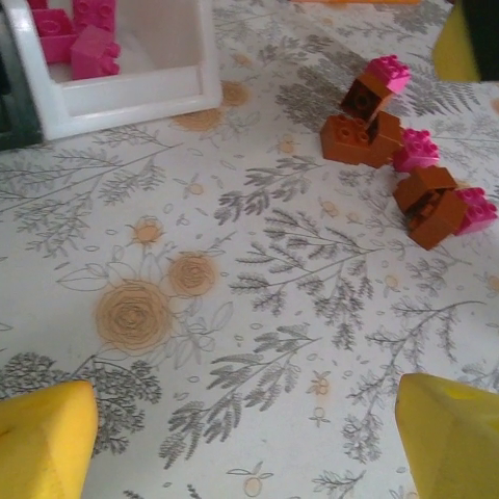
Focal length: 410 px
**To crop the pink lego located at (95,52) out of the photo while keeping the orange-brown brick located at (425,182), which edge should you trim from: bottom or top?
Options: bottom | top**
top

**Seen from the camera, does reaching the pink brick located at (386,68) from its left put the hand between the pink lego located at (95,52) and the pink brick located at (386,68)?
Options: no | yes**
yes

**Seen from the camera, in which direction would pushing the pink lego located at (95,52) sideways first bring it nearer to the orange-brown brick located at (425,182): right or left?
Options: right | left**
right

